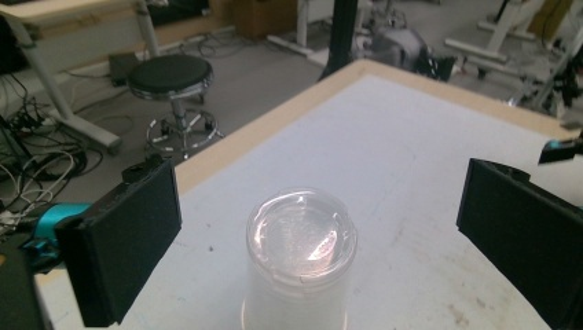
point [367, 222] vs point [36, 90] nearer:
point [367, 222]
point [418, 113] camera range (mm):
552
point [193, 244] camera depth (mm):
338
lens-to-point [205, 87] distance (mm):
1139
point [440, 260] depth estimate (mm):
328
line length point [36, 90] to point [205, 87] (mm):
1503
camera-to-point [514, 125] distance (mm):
530
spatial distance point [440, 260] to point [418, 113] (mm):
309
